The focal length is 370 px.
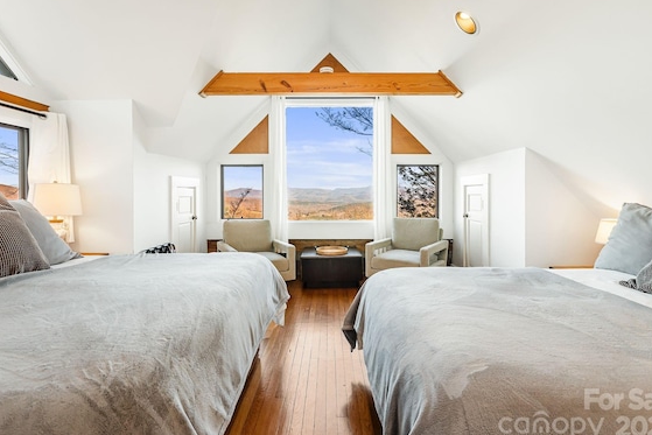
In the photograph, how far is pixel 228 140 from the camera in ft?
17.5

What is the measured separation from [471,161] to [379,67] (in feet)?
5.49

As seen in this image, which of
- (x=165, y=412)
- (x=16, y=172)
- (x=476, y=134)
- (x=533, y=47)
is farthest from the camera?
(x=476, y=134)

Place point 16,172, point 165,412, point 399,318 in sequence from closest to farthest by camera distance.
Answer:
point 165,412 < point 399,318 < point 16,172

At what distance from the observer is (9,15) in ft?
9.31

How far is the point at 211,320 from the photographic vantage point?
4.59 feet

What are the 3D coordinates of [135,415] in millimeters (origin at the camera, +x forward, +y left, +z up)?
(891, 442, -461)

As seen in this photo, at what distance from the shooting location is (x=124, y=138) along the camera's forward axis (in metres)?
3.37

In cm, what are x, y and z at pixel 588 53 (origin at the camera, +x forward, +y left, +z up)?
(219, -157, 98)

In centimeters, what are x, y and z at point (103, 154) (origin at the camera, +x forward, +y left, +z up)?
(338, 200, 57)

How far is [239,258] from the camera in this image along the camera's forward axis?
7.93ft

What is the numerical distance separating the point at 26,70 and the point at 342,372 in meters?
3.55

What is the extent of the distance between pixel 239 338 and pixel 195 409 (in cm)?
52

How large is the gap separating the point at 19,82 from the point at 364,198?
4029 millimetres

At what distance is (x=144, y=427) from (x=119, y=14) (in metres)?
2.98

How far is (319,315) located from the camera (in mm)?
3563

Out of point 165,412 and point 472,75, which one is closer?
point 165,412

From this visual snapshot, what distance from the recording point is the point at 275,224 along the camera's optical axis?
5.20 metres

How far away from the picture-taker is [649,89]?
2073mm

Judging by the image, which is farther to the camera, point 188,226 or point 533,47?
point 188,226

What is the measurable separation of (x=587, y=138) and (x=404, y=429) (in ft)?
9.01

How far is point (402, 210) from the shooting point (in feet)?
18.2
